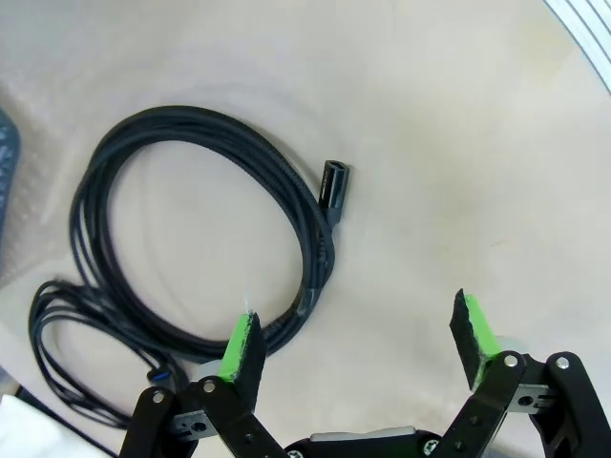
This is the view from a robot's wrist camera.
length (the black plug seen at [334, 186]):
3.3 cm
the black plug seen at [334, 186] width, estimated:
1.3 cm
